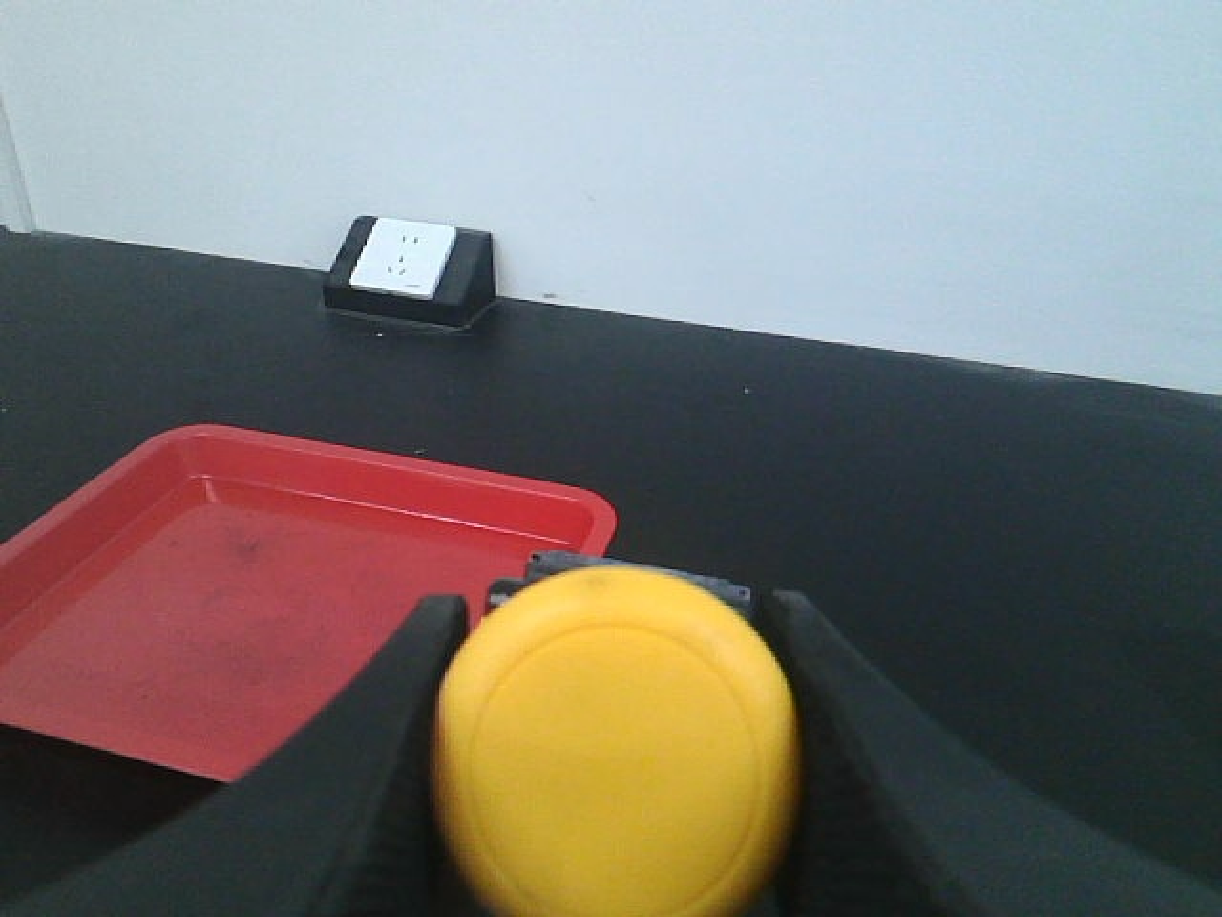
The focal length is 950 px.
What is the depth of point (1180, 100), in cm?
74.5
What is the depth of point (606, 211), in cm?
91.6
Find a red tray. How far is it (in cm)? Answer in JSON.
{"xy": [197, 600], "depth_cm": 55.7}
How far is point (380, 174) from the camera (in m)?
0.960
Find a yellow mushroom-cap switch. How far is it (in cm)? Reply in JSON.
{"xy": [617, 749], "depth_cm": 9.2}
